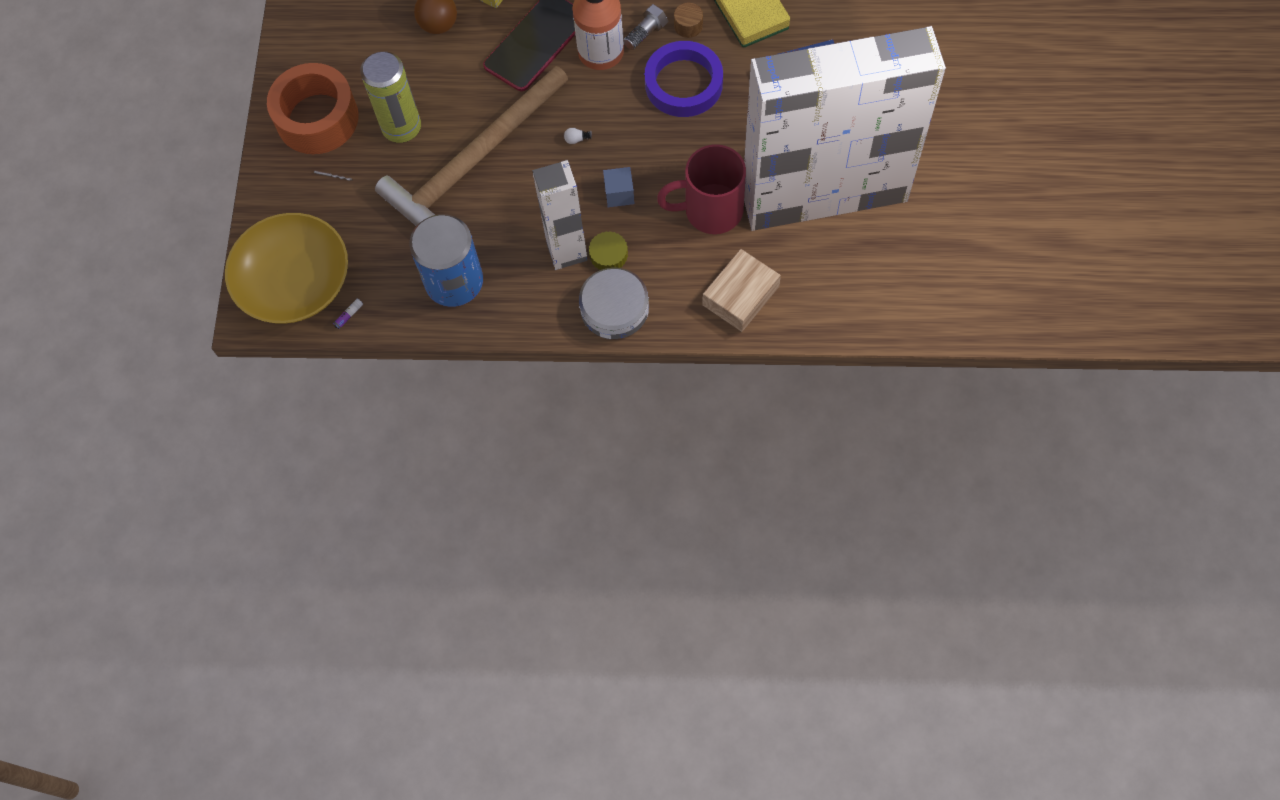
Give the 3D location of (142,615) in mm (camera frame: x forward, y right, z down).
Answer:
(2365, -836, 362)

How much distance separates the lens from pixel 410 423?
8.129 ft

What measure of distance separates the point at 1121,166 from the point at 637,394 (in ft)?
3.173

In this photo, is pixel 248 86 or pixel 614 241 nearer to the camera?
pixel 614 241

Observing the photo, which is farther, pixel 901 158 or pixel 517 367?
pixel 517 367

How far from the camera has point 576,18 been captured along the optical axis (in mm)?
1802

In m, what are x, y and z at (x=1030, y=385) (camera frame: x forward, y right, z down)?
(2.465, 0.684, -0.025)

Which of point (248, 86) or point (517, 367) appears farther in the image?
point (248, 86)

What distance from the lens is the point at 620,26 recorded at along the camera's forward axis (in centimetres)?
183.0

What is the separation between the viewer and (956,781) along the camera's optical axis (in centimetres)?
222.0

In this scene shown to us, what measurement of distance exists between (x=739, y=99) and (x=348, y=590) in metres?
1.079

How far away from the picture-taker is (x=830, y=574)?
2.351m

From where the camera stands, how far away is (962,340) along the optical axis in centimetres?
171.8

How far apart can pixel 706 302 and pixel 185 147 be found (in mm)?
1414

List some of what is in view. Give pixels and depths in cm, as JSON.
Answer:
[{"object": "bolt", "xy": [646, 26], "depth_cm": 187.6}, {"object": "mug", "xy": [713, 179], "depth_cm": 179.6}]

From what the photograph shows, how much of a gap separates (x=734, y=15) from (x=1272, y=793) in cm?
145.4

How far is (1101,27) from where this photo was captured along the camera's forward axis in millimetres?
1880

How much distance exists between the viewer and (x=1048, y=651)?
2.291 m
